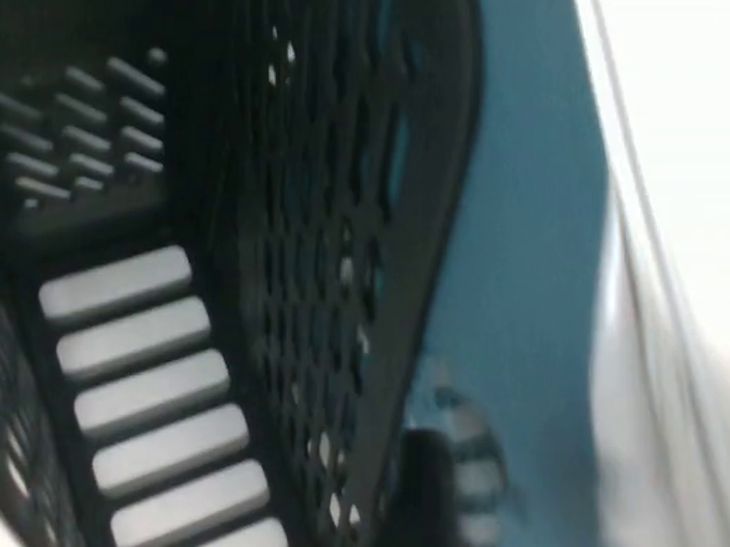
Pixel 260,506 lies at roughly 35.9 centimetres from the camera.
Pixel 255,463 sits 36.5 centimetres from the camera.
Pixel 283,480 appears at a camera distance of 36.0 centimetres.
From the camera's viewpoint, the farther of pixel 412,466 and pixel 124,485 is pixel 124,485.
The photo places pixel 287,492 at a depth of 35.9 centimetres.
